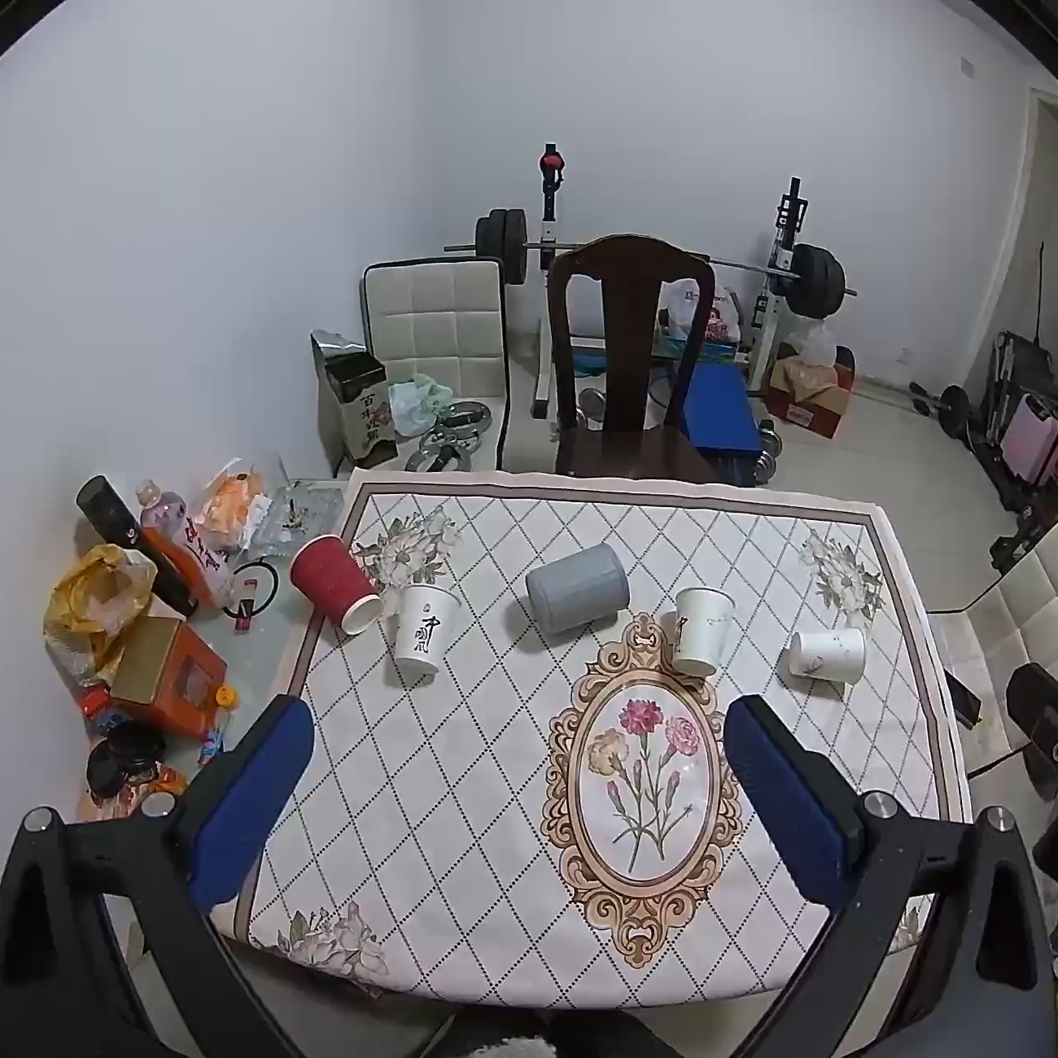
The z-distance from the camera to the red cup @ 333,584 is 56.9 cm.
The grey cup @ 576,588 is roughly 11.4 cm across.
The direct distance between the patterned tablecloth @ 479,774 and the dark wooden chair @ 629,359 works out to 106.1 cm.
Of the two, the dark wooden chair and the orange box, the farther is the dark wooden chair.
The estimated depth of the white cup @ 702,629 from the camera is 52.3 cm.
